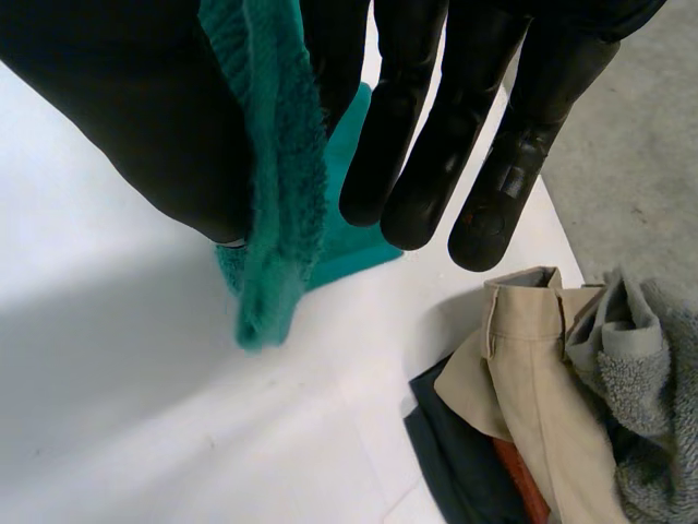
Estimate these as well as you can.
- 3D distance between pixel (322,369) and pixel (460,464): 14.0 cm.
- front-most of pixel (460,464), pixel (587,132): Pixel (460,464).
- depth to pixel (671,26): 55.3 cm.
